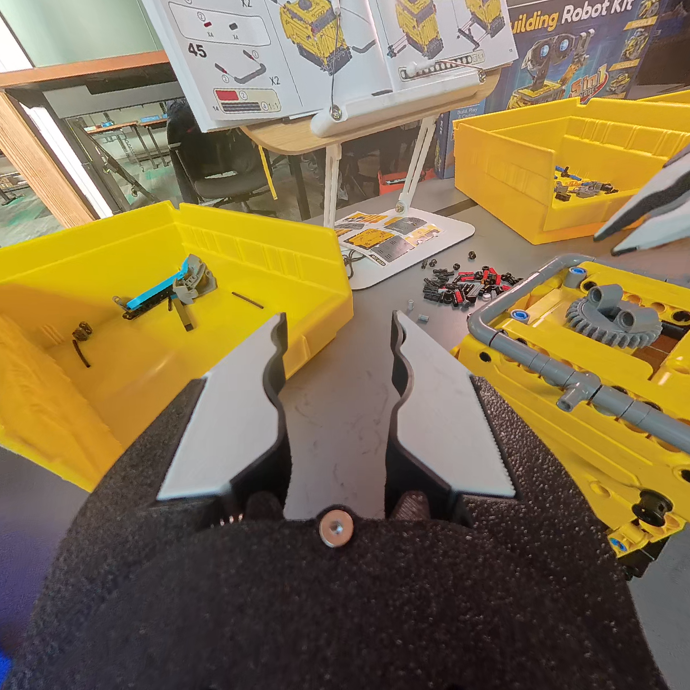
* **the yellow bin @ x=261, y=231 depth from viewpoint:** 277mm
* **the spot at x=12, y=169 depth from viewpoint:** 4230mm
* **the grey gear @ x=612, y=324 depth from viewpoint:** 111mm
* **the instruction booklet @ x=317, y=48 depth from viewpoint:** 240mm
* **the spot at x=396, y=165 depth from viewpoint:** 2330mm
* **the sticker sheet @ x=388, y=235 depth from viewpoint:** 406mm
